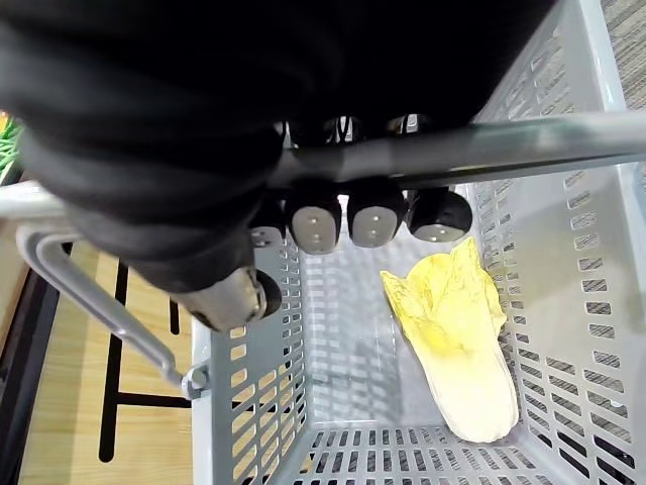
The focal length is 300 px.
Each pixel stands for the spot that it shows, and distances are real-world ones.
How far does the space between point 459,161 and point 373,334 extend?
0.279m

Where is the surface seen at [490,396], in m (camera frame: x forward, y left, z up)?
(0.264, -0.152, -0.123)

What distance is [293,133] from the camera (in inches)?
3.09

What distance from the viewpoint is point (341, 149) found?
0.263 feet

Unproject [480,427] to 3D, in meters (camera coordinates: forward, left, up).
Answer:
(0.263, -0.144, -0.150)

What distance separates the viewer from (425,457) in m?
0.261

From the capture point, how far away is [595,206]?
0.568ft

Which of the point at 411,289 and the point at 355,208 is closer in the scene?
the point at 355,208

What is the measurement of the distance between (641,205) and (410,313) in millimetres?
185

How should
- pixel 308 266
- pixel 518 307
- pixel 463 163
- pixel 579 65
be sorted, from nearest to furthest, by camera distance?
1. pixel 463 163
2. pixel 579 65
3. pixel 518 307
4. pixel 308 266

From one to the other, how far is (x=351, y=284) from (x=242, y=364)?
16.9 cm

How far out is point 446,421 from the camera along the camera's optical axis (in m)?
0.280

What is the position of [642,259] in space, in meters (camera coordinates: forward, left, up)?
(0.152, -0.167, -0.002)

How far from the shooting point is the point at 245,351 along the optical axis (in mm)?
214

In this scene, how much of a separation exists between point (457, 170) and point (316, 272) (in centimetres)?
27.6

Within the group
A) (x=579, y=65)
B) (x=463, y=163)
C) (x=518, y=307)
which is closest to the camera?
(x=463, y=163)

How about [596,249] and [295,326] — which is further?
[295,326]

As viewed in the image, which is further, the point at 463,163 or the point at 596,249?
the point at 596,249

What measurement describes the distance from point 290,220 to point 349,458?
0.873ft

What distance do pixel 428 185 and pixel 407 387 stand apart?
28.9 centimetres

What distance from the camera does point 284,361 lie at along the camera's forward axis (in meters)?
0.289

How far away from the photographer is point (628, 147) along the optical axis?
80mm

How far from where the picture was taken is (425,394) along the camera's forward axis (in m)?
0.315
